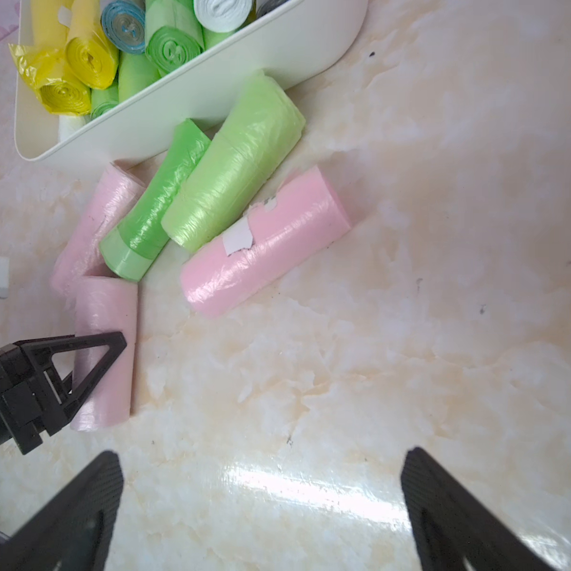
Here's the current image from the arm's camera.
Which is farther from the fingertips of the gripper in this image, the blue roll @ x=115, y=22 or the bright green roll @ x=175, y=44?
blue roll

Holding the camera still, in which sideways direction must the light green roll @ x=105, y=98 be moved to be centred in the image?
right

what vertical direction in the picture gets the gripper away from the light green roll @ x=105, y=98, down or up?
down

